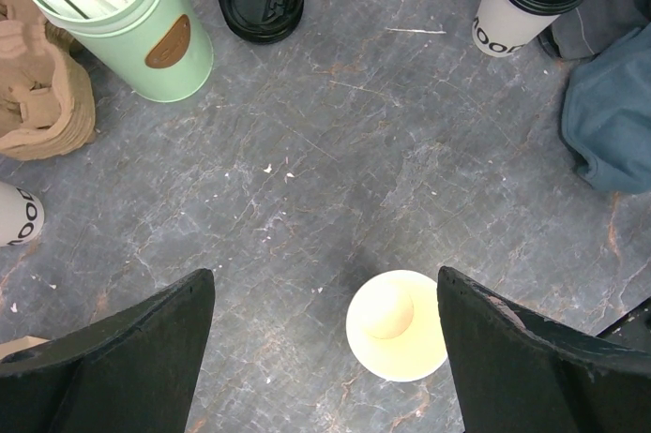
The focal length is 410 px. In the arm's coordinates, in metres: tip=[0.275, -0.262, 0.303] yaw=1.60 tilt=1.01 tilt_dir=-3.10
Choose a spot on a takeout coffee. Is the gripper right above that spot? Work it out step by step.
Takeout coffee: pixel (508, 22)
Going straight down, the gripper lands at: (331, 277)
Error right in the image: about 0.174 m
Error up in the image: about 0.241 m
Image right, in the arm's axes = (cos(yaw), sin(yaw)) = (cos(1.60), sin(1.60)) = (-0.029, 1.000)
Image up, in the arm's axes = (-sin(yaw), cos(yaw)) = (-1.000, -0.029)
Move = error right * image right + error up * image up = 0.174 * (-0.029, 1.000) + 0.241 * (-1.000, -0.029) = (-0.246, 0.167) m
Target = tip + move = (0.275, -0.262) + (-0.246, 0.167) = (0.029, -0.095) m
Length of the move = sqrt((-0.246)^2 + 0.167^2) = 0.297 m
Lined up (within 0.02 m)? 0.297 >= 0.02, so no
